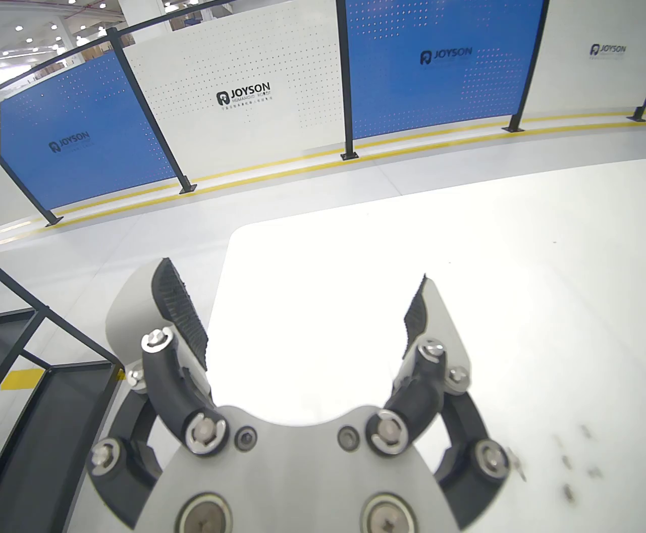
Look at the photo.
[request] How far back is the spot at pixel (293, 18) relative to the spot at pixel (165, 374), as seen by the camera?
[reply] Depth difference is 135 centimeters.
[request] How far back is the spot at pixel (230, 167) relative to the spot at pixel (278, 107), as seen by the camera?
[reply] Depth difference is 30 centimeters.
[request] How far back is the spot at pixel (368, 223) relative to the spot at pixel (184, 407), as seen by the camera?
[reply] Depth difference is 29 centimeters.
[request] Could you work out the distance between the spot at pixel (184, 407) and the spot at pixel (449, 363)?
[reply] They're about 9 centimeters apart.
[request] what is distance of the spot at pixel (449, 363) to the camera
[reply] Somewhere near 9 centimeters.
[request] dist the spot at pixel (278, 107) to the spot at pixel (230, 167)?
[reply] Estimated: 63 centimeters.
